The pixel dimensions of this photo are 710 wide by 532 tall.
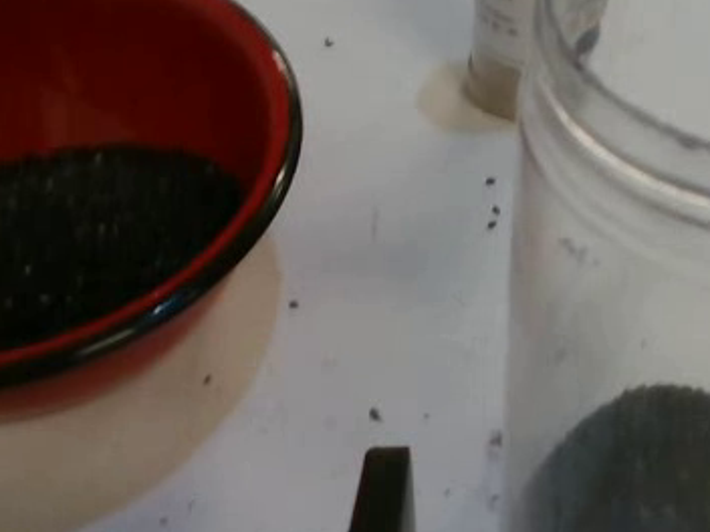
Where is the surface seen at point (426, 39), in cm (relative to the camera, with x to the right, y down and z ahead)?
(2.5, -7.9, 42.2)

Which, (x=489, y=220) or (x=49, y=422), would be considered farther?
(x=489, y=220)

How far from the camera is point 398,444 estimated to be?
1.035ft

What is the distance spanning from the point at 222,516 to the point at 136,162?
0.107 metres

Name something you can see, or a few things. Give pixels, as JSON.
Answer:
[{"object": "bowl", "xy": [27, 172]}]

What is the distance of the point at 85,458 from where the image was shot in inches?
12.66

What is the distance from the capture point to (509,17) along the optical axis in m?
0.363

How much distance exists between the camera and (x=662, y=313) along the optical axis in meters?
0.144

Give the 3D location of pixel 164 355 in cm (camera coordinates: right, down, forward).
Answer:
(-5.2, 2.5, 34.1)

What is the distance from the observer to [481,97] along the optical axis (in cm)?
39.4

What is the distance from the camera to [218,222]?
329 mm

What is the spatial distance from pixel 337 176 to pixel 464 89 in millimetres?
56

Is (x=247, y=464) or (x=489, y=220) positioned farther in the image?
(x=489, y=220)

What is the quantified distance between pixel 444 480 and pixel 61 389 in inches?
3.76

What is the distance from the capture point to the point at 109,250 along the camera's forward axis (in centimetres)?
31.3

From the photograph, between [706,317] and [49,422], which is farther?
[49,422]

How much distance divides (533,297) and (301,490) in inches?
6.23

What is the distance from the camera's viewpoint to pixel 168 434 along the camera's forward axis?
32.4 centimetres
